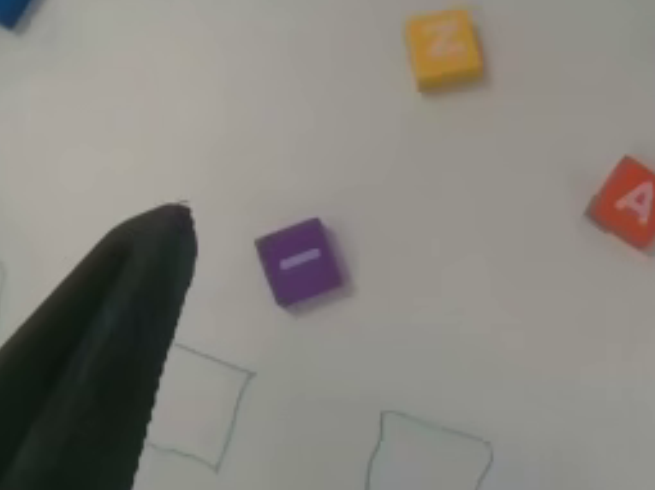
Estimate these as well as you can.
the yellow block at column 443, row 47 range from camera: 37.0 cm.
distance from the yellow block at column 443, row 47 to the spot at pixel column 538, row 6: 5.6 cm.
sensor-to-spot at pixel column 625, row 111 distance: 37.4 cm.
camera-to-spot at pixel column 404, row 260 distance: 37.0 cm.
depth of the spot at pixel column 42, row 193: 39.1 cm.
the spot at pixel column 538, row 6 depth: 38.7 cm.
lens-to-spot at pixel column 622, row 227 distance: 35.0 cm.
